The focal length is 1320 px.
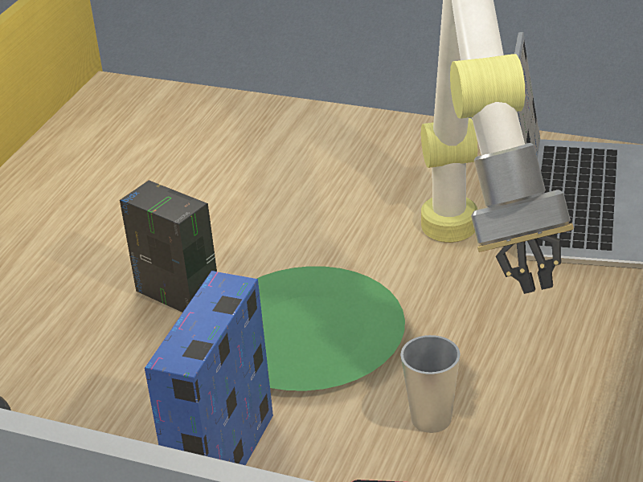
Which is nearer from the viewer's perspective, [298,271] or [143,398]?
[143,398]

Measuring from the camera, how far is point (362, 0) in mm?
4432

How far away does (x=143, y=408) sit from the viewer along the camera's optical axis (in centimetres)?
163.9

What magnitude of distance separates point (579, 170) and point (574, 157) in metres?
0.037

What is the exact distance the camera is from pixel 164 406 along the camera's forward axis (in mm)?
1401

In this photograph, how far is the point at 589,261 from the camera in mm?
1815

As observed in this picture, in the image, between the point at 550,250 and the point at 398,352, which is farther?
the point at 550,250

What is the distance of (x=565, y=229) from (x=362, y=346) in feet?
1.292

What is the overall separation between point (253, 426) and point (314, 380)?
124mm

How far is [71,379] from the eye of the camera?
5.549 feet

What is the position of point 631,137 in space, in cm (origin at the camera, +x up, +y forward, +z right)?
(28.4, 362.9, 85.2)

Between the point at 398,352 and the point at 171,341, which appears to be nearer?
the point at 171,341

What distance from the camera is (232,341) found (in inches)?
56.95

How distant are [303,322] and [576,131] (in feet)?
6.888

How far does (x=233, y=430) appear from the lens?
149.1 cm

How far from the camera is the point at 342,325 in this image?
174.0 cm

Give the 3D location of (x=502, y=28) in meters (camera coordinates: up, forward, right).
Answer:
(0.677, 4.204, 0.577)
